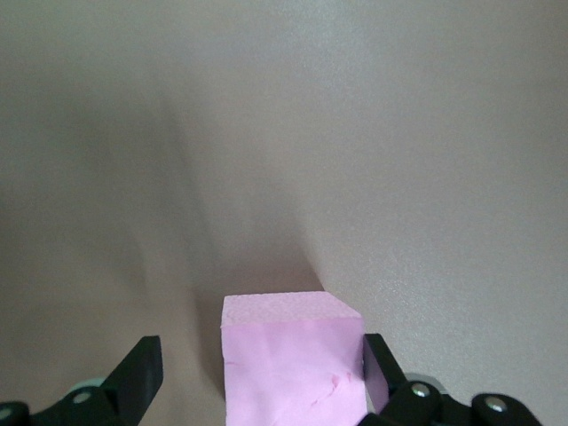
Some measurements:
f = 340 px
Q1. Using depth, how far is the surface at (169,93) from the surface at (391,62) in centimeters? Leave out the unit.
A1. 13.8

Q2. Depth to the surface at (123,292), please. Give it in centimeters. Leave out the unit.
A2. 20.3

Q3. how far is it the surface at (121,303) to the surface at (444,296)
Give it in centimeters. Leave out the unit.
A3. 19.3

